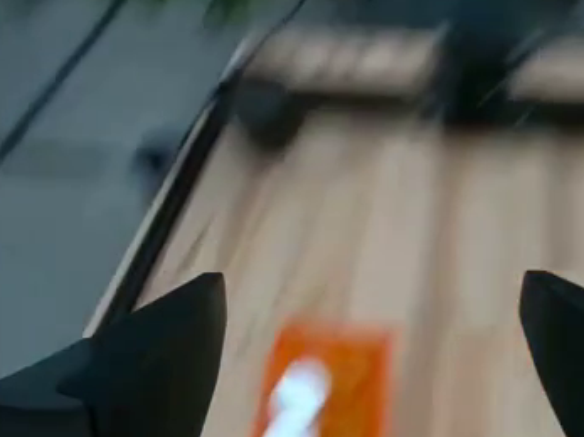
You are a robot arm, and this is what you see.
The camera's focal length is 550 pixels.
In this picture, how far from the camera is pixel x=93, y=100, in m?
2.2 m.
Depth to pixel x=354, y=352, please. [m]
0.5 m.
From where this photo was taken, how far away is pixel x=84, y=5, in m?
2.6 m.
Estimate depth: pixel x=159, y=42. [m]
2.4 m.
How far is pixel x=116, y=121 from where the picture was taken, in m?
2.1 m.
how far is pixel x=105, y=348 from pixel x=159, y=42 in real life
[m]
2.5 m.
